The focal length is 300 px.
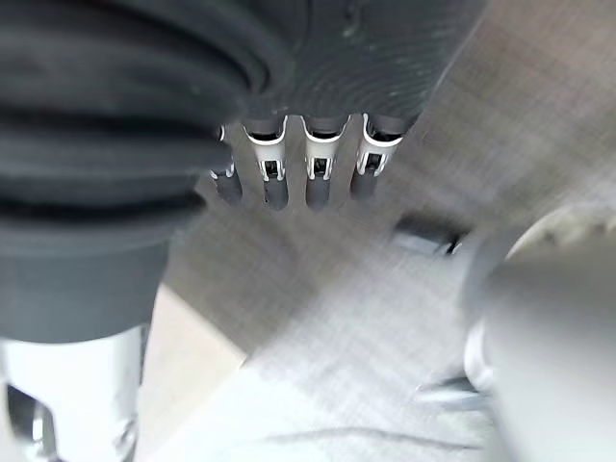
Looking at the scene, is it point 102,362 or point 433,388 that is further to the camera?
point 433,388

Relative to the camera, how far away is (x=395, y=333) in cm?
63.4

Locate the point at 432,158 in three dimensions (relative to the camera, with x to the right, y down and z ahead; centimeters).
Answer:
(25.1, -16.0, 55.1)

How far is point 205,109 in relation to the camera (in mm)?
60

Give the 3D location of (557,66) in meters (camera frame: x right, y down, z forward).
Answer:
(0.423, -0.289, 0.481)

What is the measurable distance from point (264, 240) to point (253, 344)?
262 mm

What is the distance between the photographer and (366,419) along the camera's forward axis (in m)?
0.693

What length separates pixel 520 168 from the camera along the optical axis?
0.519 meters

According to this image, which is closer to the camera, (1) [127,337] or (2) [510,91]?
(1) [127,337]

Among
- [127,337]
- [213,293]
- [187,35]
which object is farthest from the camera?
[213,293]

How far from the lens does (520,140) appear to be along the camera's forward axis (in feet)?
1.678

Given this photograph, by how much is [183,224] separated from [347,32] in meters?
0.053

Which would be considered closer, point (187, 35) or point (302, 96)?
point (187, 35)

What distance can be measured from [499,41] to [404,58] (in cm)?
60.1

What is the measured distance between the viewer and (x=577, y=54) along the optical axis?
471mm

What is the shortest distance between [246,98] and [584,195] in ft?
2.154

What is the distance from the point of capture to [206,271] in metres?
0.739

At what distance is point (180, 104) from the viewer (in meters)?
0.056

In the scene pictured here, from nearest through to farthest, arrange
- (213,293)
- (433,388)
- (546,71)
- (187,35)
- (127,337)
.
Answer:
(187,35) < (127,337) < (546,71) < (433,388) < (213,293)

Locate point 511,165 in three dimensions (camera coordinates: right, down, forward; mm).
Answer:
(372, -140, 521)

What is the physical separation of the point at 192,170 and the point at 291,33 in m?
0.033

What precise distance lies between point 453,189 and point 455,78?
187mm

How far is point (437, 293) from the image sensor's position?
0.594 m
